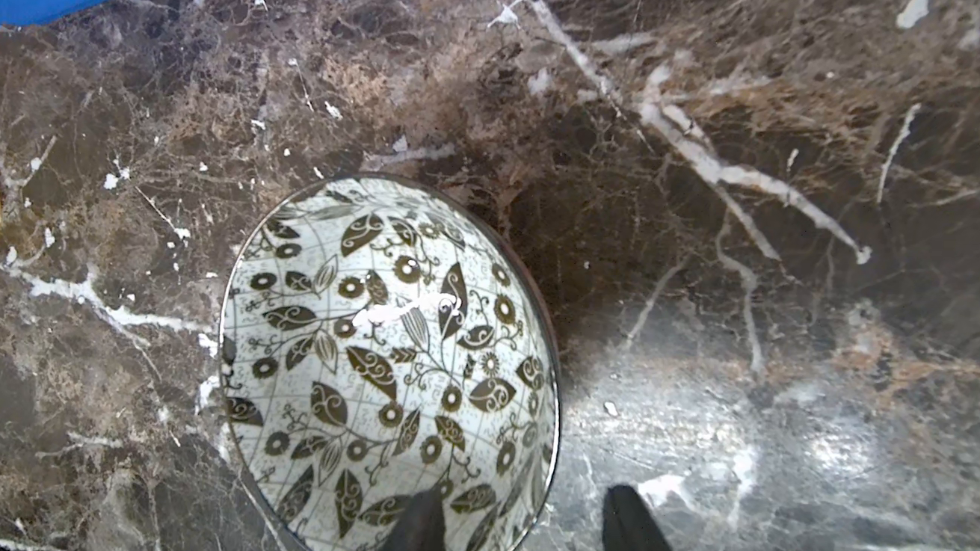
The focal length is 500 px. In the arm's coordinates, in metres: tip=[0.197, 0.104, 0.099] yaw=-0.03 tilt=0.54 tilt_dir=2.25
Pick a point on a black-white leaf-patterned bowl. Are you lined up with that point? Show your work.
Black-white leaf-patterned bowl: at (387, 337)
Going straight down, the gripper lands at: (611, 362)
Gap right in the image ≈ -0.087 m
Gap up in the image ≈ 0.003 m
Image right, in the arm's axes = (cos(yaw), sin(yaw)) = (cos(-0.03), sin(-0.03)) = (1.000, -0.030)
Image up, in the arm's axes = (-sin(yaw), cos(yaw)) = (0.030, 1.000)
Move = gap right × image right + gap up × image up = -0.087 × (1.000, -0.030) + 0.003 × (0.030, 1.000) = (-0.087, 0.006) m
Goal = tip + move = (0.197, 0.104) + (-0.087, 0.006) = (0.110, 0.110) m
Distance to move = √((-0.087)² + 0.006²) = 0.087 m
Lined up (within 0.02 m)? 0.087 ≥ 0.02, so no
